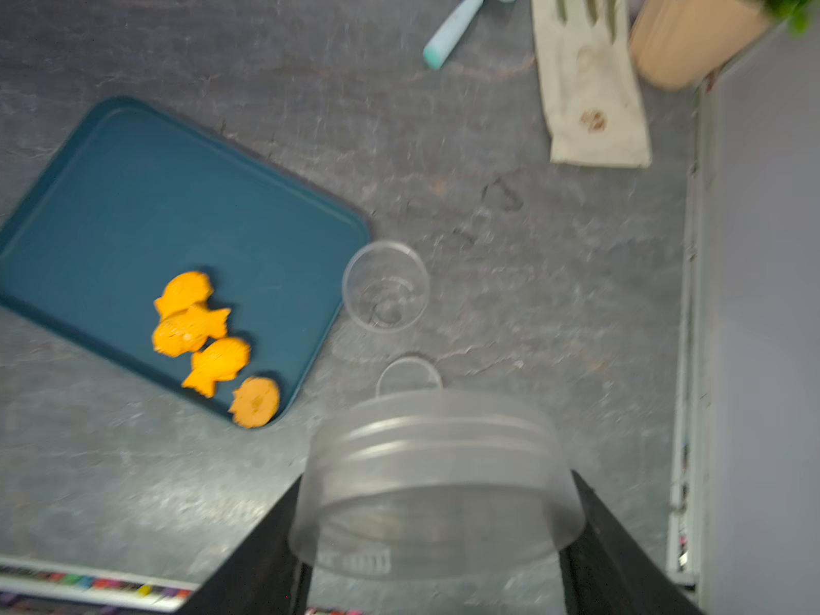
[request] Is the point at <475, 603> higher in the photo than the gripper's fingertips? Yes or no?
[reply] no
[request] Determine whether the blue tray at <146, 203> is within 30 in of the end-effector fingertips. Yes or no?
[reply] yes
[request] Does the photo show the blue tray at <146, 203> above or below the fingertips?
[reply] above
